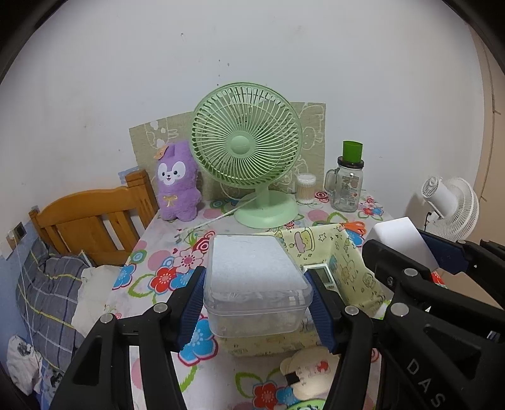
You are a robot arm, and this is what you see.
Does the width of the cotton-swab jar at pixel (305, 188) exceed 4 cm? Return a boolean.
true
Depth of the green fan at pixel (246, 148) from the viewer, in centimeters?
32.1 cm
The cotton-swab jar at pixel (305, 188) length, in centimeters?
8.8 cm
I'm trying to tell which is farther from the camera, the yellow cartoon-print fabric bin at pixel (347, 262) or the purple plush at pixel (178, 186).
the purple plush
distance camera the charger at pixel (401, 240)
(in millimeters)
97 mm
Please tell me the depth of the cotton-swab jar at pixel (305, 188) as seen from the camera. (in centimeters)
52.2 cm
